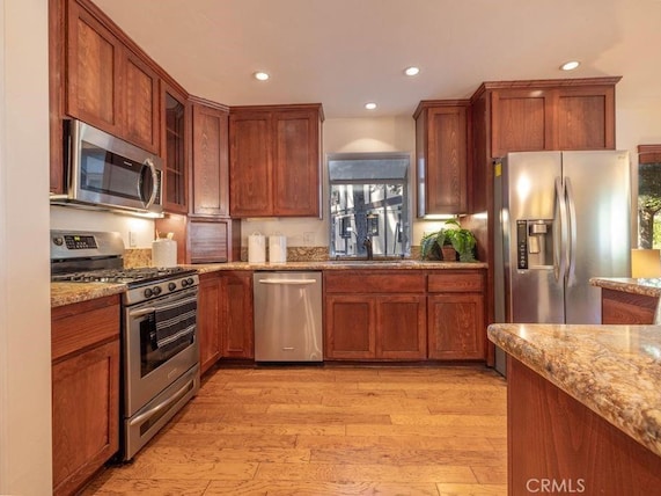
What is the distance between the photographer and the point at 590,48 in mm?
2216

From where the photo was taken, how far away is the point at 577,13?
187 cm

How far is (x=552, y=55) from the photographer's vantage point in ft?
7.54

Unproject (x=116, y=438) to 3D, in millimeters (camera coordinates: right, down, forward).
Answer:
(-1035, 922, 1588)

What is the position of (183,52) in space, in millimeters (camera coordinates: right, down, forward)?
(-1022, -1362, 2278)

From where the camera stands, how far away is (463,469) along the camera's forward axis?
1.56 metres

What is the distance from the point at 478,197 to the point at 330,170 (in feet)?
5.18

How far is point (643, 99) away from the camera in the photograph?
10.0 feet

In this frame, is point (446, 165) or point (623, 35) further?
point (446, 165)

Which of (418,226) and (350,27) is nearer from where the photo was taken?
(350,27)

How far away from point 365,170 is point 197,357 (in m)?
2.49

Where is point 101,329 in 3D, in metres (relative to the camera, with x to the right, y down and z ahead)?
(-1.05, 0.37, 1.50)

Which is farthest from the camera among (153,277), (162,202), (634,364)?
(162,202)

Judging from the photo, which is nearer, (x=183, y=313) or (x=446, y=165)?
(x=183, y=313)

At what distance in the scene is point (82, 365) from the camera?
4.63 feet

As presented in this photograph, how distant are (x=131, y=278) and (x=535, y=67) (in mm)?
3146

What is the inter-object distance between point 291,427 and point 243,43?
2.46 metres

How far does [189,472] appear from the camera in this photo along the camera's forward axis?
1.58 meters

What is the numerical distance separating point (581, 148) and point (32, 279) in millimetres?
3613

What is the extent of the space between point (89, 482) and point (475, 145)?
3524 mm

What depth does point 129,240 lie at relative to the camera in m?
2.58

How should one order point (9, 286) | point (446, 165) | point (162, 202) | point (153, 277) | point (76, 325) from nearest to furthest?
point (9, 286) → point (76, 325) → point (153, 277) → point (162, 202) → point (446, 165)

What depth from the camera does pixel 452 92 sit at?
2.89 m
